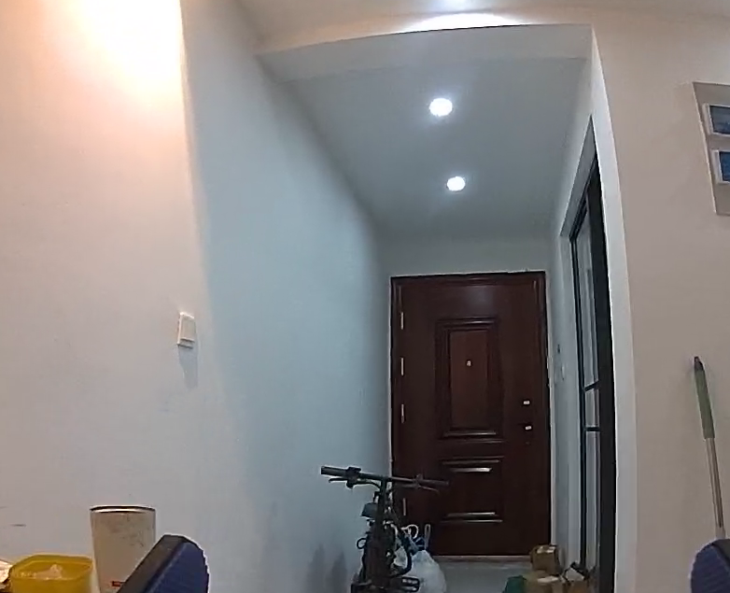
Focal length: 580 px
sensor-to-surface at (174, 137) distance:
1.5 metres
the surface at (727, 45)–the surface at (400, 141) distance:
1.7 metres
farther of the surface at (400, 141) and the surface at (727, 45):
the surface at (400, 141)
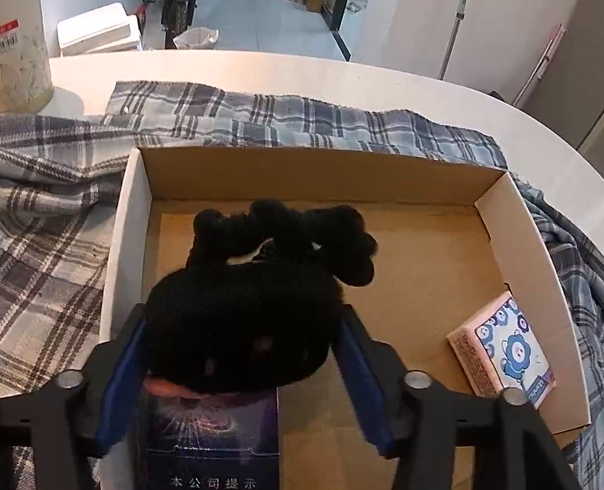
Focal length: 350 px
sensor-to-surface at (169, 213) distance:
0.2 metres
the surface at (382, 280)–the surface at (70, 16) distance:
1.4 metres
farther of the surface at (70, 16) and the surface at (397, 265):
the surface at (70, 16)
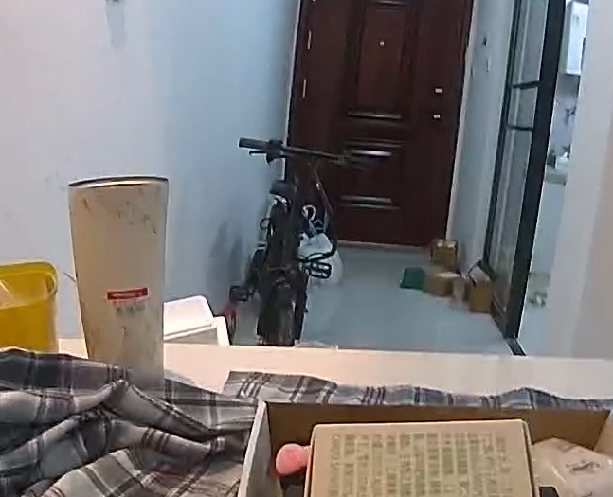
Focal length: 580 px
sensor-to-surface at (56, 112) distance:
1.1 metres
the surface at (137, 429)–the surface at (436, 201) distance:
4.0 metres
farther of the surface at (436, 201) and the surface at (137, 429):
the surface at (436, 201)
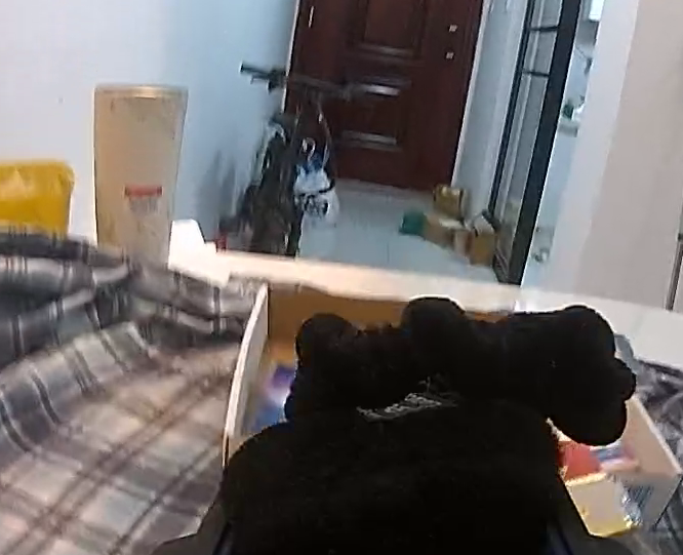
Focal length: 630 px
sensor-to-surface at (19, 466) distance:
0.3 metres
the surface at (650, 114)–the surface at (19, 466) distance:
1.6 metres
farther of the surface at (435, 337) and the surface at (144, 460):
the surface at (144, 460)
